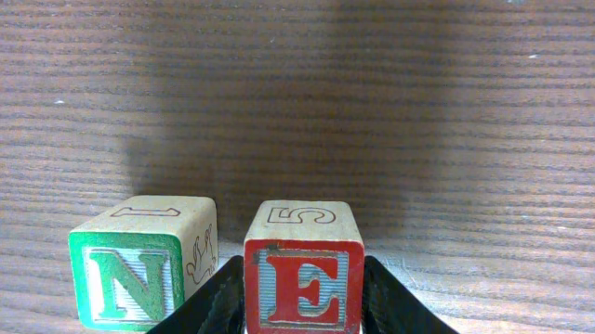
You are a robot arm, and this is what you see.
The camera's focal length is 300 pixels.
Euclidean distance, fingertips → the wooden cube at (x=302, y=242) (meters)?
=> Roughly 0.027 meters
